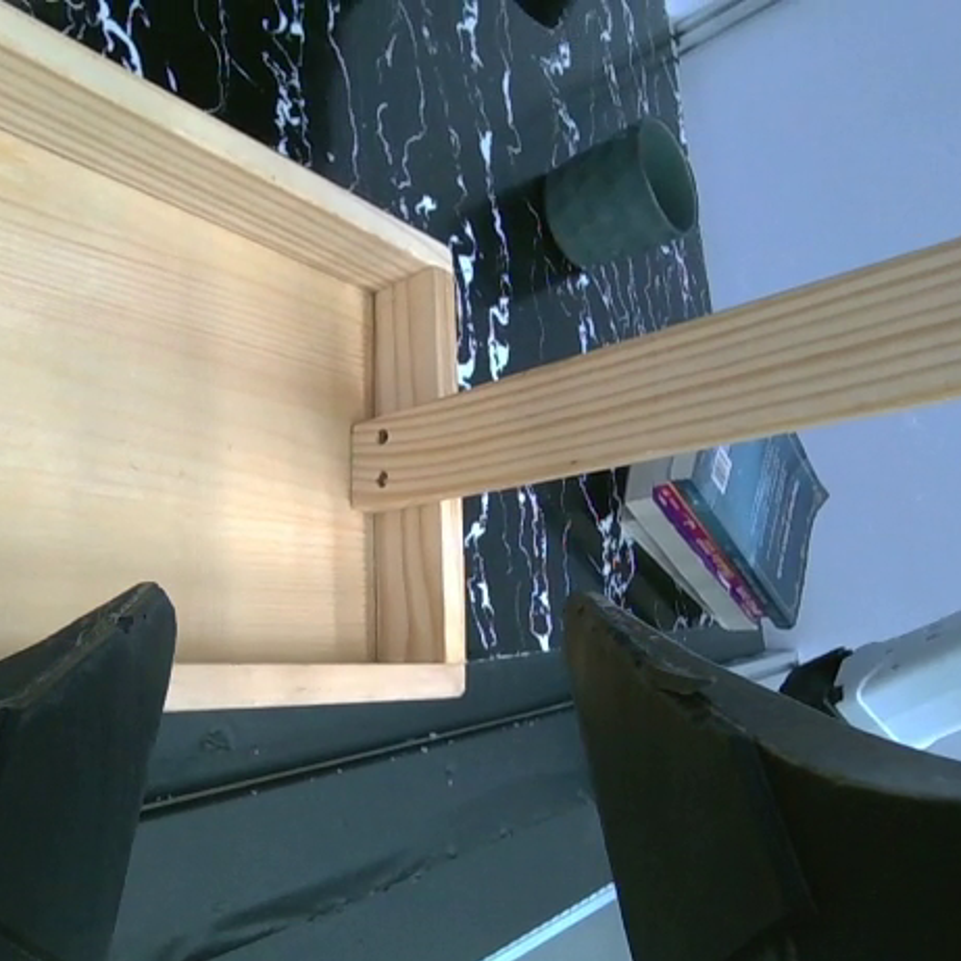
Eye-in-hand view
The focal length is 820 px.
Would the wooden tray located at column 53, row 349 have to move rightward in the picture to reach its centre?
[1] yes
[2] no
1
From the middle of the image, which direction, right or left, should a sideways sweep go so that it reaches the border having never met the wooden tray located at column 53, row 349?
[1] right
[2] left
1
